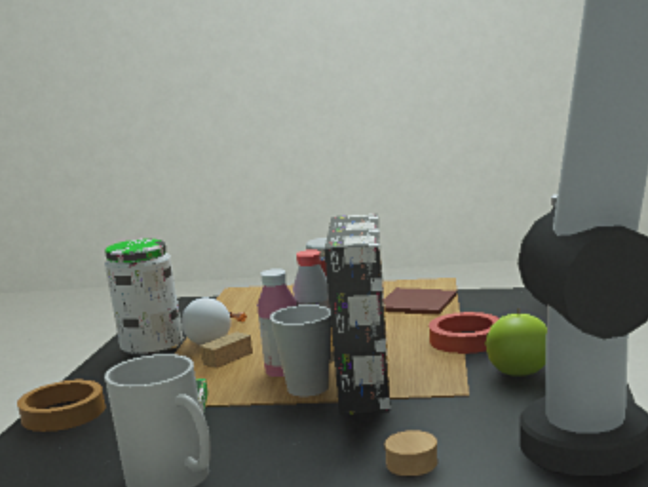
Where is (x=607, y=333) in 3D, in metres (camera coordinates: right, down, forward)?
(0.252, 0.080, 0.745)

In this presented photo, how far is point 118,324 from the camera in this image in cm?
120.9

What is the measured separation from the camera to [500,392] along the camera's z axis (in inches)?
38.63

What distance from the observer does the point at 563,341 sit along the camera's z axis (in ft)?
2.556

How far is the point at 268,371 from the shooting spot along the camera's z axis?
109.2 centimetres

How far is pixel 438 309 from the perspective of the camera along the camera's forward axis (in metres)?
1.273

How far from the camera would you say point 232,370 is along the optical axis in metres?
1.125

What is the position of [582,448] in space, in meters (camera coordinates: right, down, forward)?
(0.239, 0.189, 0.764)

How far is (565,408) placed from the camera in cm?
79.2

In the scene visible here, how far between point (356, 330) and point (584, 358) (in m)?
0.262

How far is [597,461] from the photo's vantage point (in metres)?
0.762

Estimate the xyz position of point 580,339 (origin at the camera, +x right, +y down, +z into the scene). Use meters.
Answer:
(0.235, 0.088, 0.767)

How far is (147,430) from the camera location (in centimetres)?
80.5
